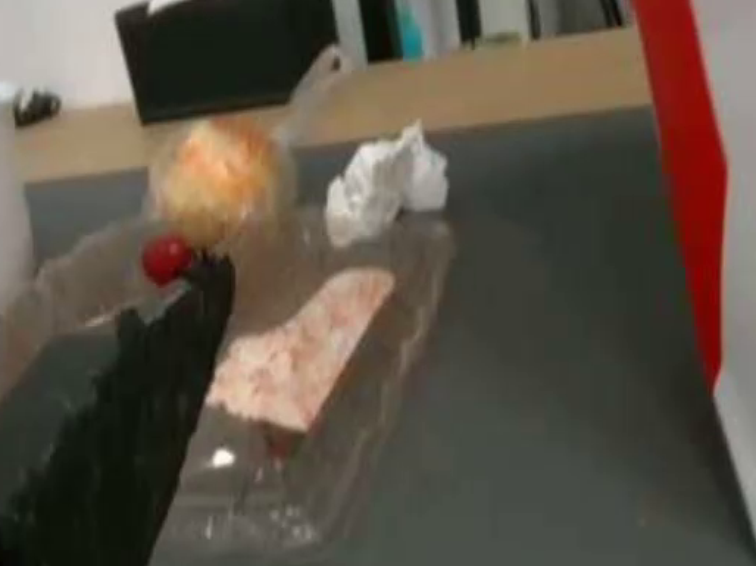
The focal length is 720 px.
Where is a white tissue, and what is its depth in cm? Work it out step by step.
Pixel: (393, 174)
Edge pixels: (326, 208), (445, 158)
Size in pixels = sqrt((445 - 326)**2 + (208 - 158)**2) = 129 px
Physical size ~ 8.3 cm
Depth = focal length * physical size / size in pixels = 720 * 8.3 / 129 = 46.3 cm
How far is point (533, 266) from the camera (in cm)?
37.1
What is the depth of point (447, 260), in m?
0.39
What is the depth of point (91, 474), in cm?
8.5
